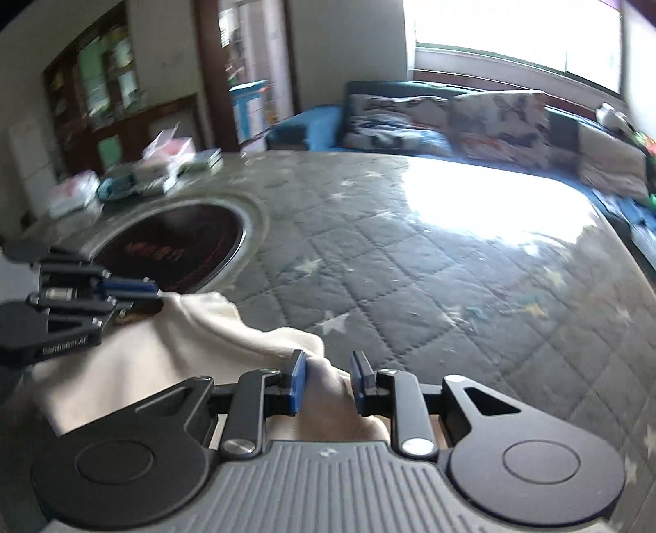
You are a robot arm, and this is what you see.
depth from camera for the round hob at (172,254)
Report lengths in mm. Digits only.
314
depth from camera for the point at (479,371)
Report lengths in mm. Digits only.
174
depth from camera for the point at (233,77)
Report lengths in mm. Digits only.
3088
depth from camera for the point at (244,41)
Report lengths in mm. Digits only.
3112
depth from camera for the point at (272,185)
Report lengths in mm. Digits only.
426
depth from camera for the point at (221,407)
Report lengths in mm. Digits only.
85
